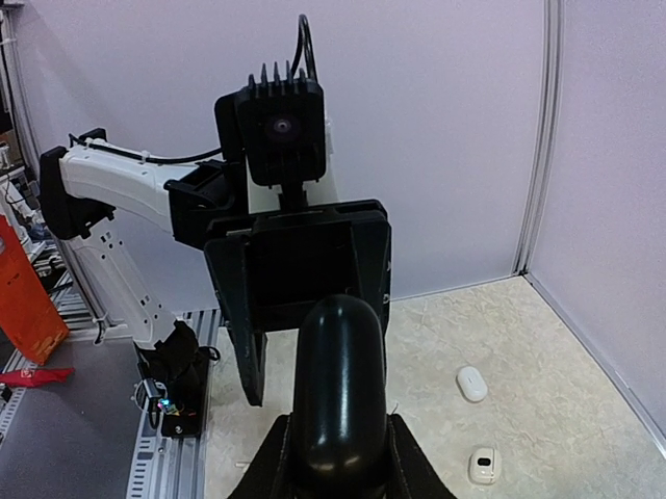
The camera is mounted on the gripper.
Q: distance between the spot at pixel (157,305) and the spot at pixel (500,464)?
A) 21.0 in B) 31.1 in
A)
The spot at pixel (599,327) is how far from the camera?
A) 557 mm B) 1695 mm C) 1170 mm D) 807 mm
A)
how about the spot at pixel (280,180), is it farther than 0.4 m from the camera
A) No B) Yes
A)
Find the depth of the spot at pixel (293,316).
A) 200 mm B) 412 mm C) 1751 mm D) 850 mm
A)
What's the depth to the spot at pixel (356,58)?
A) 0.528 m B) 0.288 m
A)
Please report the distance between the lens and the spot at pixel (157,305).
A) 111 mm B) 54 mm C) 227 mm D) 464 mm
D)
